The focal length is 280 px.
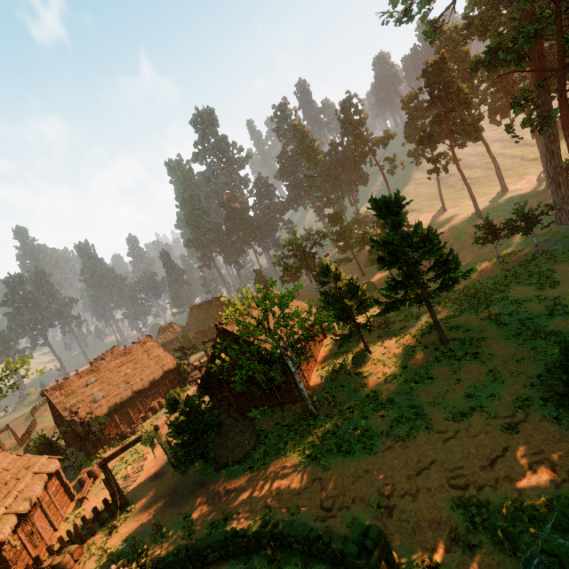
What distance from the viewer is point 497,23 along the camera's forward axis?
115ft

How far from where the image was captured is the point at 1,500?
17.2m

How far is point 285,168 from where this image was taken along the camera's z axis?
77188 millimetres

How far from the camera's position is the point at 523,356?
634 inches

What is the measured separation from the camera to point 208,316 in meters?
58.6

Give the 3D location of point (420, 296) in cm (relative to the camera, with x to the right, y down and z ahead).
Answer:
(1011, 90, 2122)

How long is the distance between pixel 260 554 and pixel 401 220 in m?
18.6

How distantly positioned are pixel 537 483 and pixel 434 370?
8.45 meters

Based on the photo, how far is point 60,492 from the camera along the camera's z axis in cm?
2167

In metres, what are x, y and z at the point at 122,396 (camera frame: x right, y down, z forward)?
(-18.29, 12.67, 32.06)

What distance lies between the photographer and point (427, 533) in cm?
1080

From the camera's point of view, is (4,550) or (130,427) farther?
(130,427)

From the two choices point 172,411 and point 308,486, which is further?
point 172,411

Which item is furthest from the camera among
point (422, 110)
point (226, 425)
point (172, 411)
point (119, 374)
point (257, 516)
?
point (422, 110)

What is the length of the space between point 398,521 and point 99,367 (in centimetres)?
3530

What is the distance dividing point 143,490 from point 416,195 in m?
80.2

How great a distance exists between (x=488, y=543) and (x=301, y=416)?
1192 cm

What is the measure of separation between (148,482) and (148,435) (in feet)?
13.0

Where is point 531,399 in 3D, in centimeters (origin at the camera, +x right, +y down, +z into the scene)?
(1163, 543, 1341)

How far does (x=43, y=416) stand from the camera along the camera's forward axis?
5272 cm

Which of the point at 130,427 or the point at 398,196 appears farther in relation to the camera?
the point at 130,427

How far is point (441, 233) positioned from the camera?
18.5 meters

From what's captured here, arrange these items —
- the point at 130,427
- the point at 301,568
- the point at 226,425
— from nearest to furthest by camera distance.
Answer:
the point at 301,568, the point at 226,425, the point at 130,427
